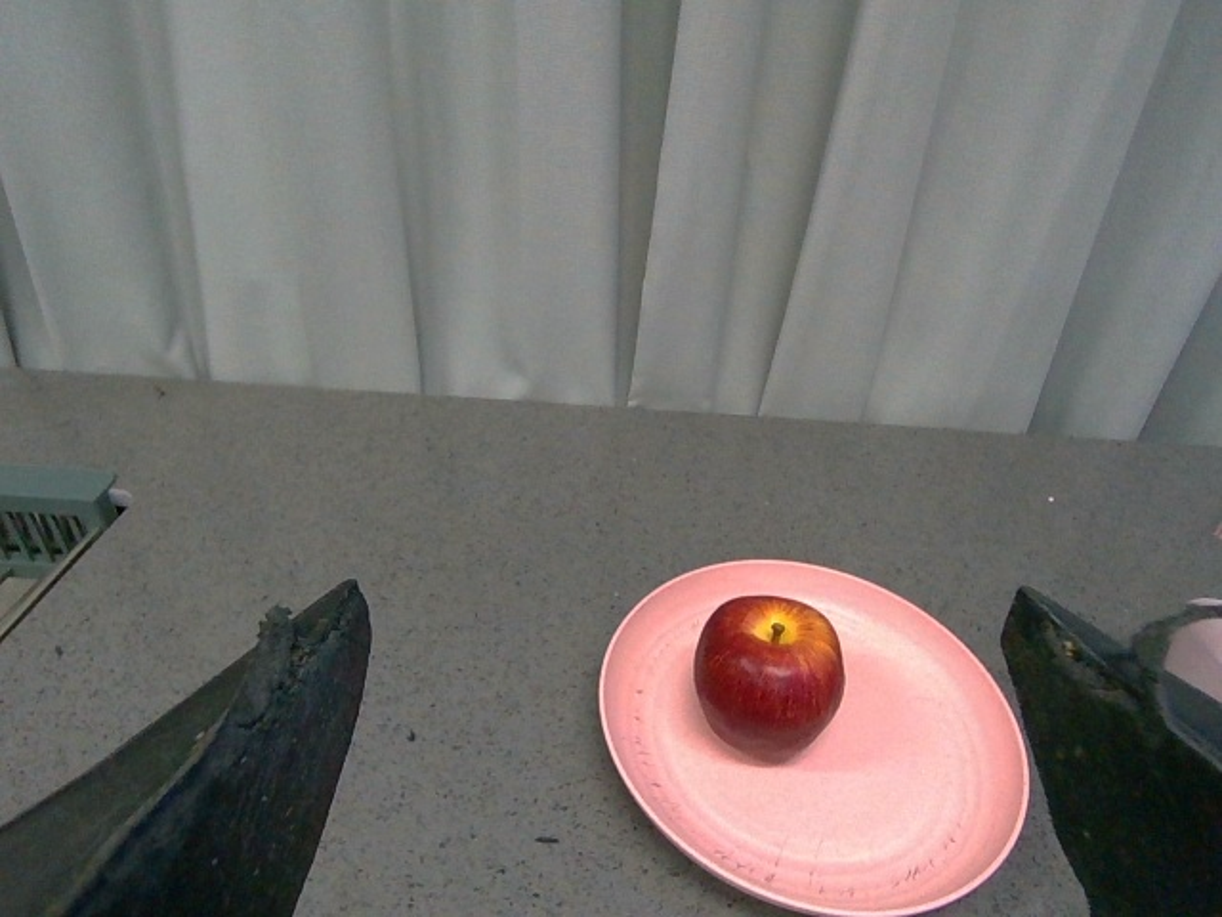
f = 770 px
the apple observed depth:
37.2 centimetres
the apple aperture needed:
7.6 centimetres
the plate distance to camera:
39.7 centimetres
